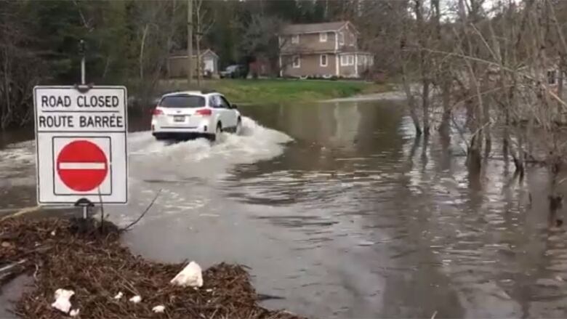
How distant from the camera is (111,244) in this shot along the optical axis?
26.3 ft

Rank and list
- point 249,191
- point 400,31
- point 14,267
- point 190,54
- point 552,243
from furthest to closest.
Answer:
point 190,54 > point 400,31 > point 249,191 > point 552,243 > point 14,267

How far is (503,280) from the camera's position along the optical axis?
7.68m

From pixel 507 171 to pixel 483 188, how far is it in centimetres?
257

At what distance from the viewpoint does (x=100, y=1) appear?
3744 cm

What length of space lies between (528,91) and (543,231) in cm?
325

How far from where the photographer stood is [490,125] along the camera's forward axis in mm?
14969

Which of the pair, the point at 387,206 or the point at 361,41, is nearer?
the point at 387,206

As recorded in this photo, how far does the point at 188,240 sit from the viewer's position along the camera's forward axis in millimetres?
9469

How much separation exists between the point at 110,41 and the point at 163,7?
14.7 metres

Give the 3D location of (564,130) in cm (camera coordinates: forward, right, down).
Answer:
(1267, 450, -47)

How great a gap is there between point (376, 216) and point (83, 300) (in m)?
5.88

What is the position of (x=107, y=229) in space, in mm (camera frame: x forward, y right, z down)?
(8570, -1903, 756)

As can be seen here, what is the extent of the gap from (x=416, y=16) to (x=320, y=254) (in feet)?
49.4

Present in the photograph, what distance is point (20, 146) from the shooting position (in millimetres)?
22719

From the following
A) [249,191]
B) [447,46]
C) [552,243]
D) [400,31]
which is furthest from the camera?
[400,31]

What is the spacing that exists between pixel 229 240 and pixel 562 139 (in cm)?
628

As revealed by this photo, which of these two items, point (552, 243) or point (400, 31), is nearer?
point (552, 243)

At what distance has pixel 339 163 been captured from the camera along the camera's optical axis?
17.9m

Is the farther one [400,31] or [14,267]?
[400,31]

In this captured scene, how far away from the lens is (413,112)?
2584 cm

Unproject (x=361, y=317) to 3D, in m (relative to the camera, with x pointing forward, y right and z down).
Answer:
(6.55, 0.65, 1.31)

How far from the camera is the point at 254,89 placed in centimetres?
6444
